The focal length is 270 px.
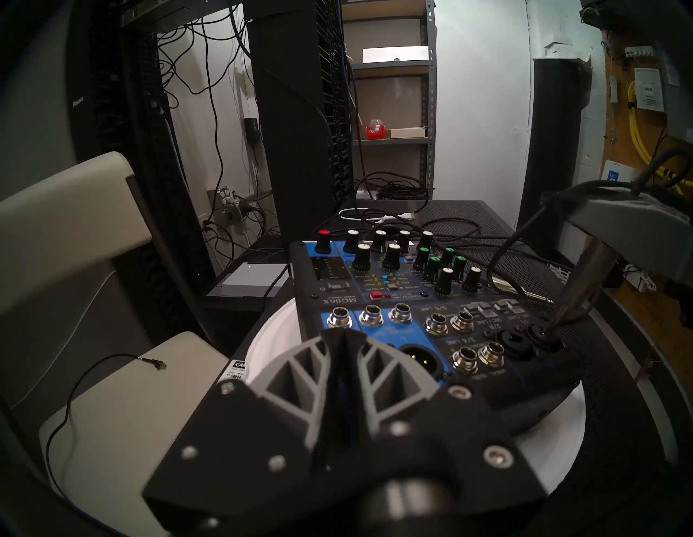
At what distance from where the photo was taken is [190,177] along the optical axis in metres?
1.191

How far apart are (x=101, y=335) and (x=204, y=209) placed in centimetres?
76.2

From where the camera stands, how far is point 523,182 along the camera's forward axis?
162.6cm

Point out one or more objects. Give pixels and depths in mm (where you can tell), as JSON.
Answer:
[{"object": "mixer", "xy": [373, 292], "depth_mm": 161}, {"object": "aux cable", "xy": [559, 315]}]

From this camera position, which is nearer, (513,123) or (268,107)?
(268,107)

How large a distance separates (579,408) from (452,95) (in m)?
1.824

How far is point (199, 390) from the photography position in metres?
0.451

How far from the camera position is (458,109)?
1507 mm

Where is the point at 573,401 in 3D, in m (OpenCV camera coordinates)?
(0.147, 0.087, 0.140)

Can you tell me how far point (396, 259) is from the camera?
7.87 inches

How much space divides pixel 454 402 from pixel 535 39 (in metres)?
2.083

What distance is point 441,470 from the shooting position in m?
0.049

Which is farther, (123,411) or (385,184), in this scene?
(385,184)

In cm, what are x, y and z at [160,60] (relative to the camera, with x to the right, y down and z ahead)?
(-70.4, -78.6, 80.2)

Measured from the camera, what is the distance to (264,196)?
72.09 inches

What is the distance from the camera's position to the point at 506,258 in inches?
13.38

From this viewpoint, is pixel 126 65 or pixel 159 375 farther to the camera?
pixel 126 65

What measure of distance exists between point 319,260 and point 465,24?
191.3cm
